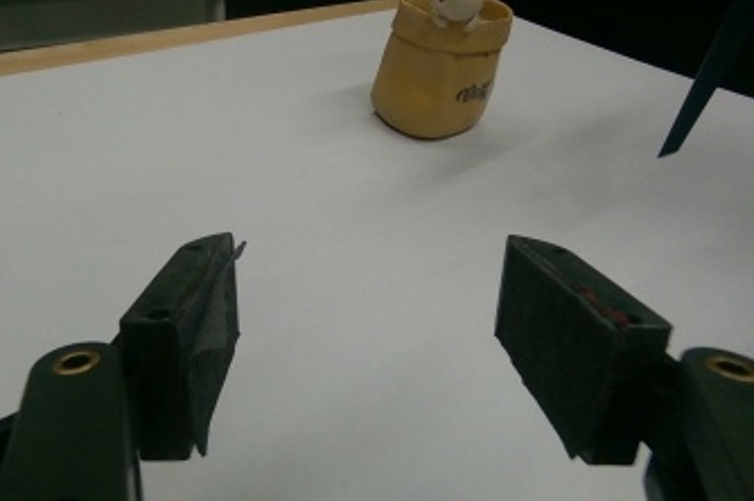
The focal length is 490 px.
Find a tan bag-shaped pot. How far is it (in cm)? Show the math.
Pixel: (439, 62)
Endpoints: (387, 47), (493, 79)
Size in pixels = √((493 − 387)² + (79 − 47)²) = 111 px
Actual size ≈ 7.4 cm
Distance = focal length × actual size / size in pixels = 490 × 7.4 / 111 = 32.7 cm
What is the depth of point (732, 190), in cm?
33.1
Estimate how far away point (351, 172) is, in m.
0.300
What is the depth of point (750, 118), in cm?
42.7
